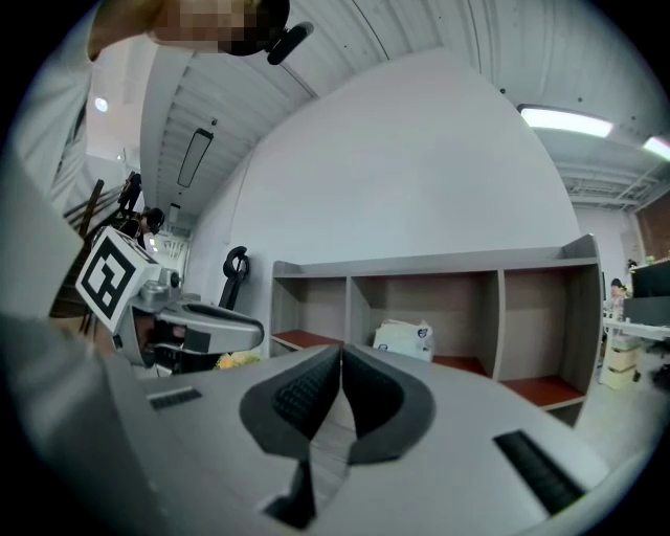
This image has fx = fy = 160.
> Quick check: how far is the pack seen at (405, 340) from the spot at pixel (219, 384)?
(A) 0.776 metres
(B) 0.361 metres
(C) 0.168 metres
B
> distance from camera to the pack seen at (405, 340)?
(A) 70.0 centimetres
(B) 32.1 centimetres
B
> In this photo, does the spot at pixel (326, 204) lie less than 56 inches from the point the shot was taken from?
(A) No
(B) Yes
B
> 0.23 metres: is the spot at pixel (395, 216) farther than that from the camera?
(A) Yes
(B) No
A
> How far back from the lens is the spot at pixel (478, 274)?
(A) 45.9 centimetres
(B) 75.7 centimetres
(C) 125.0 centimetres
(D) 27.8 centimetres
D
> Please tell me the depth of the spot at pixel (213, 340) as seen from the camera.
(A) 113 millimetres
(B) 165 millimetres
A
